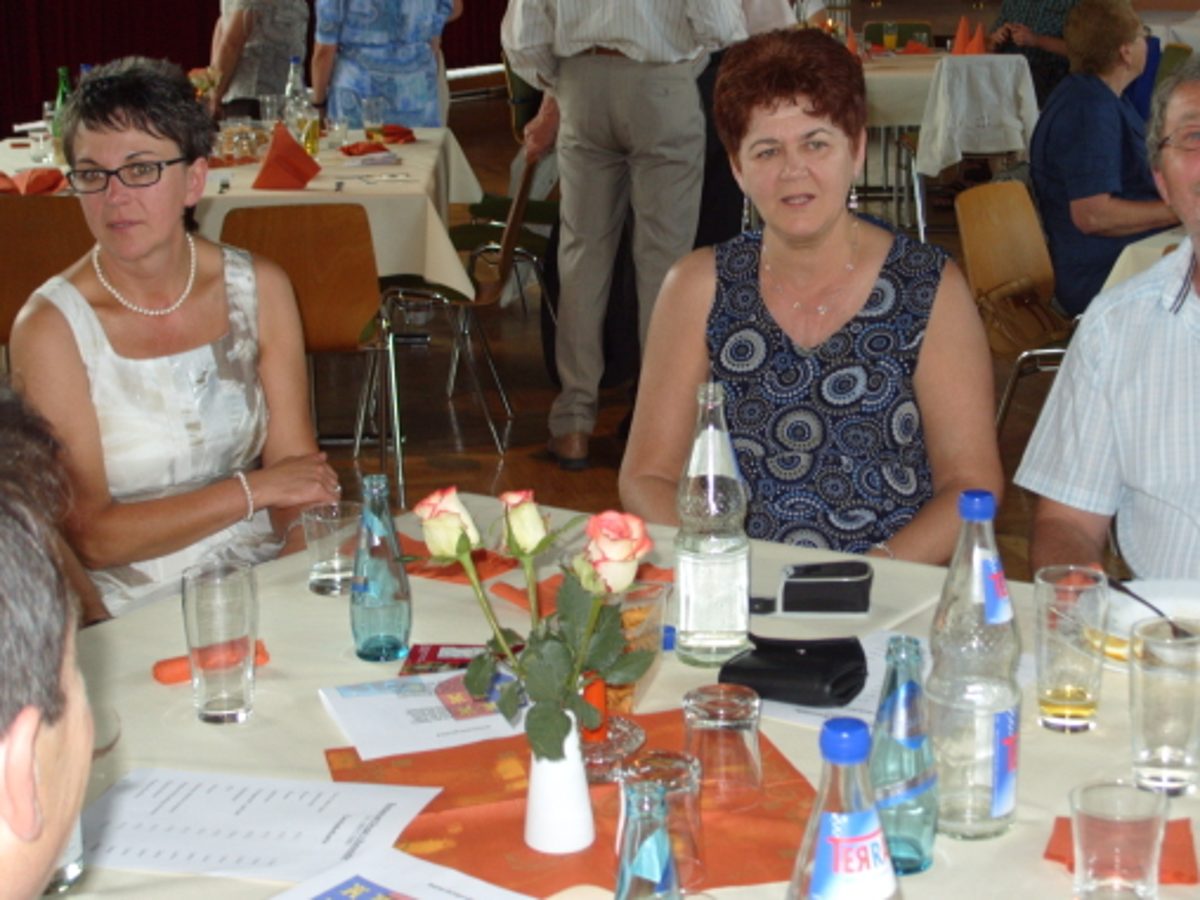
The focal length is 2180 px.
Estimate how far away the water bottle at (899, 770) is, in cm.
176.1
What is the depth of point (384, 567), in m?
2.183
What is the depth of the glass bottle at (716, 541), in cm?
217.1
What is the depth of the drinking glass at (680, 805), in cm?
175.9
